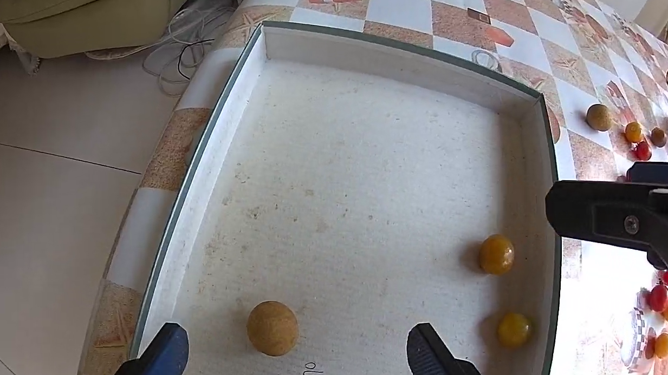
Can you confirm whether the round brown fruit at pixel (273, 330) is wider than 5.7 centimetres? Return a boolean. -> False
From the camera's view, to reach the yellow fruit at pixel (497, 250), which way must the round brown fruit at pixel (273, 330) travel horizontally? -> Right
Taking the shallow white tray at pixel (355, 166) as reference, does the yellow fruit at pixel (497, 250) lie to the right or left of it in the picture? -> Right
